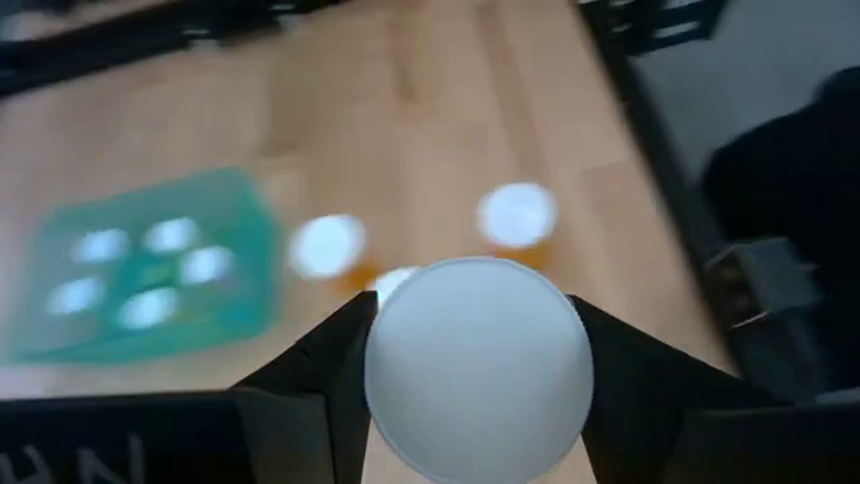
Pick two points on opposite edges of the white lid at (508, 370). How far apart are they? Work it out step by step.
Physical span ≈ 4.6 cm
Edge pixels: (366, 370), (591, 370)
Span in the image = 591 - 366 = 225 px
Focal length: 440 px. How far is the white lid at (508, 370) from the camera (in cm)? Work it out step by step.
Distance from the camera = focal length * physical span / span in the image = 440 * 4.6 / 225 = 9.0 cm
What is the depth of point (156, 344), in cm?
31.9
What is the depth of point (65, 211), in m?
0.353
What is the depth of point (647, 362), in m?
0.071
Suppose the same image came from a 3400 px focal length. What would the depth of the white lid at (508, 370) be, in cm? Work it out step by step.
Distance from the camera = focal length * physical span / span in the image = 3400 * 4.6 / 225 = 69.5 cm
